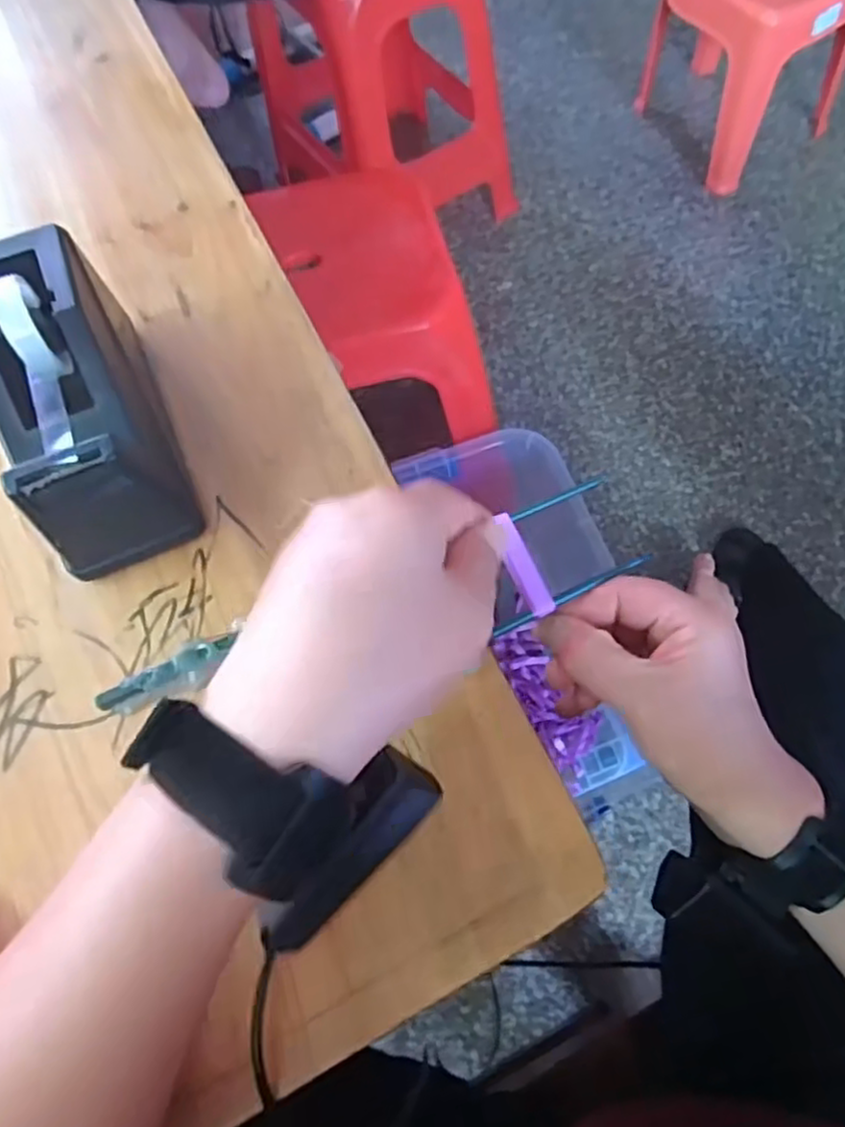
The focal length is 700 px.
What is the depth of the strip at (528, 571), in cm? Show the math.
Edge pixels: (494, 515), (545, 616)
Actual size ≈ 5.2 cm
Apparent size = √((545 - 494)² + (616 - 515)²) = 113 px
Distance = focal length × actual size / apparent size = 700 × 5.2 / 113 = 32.2 cm
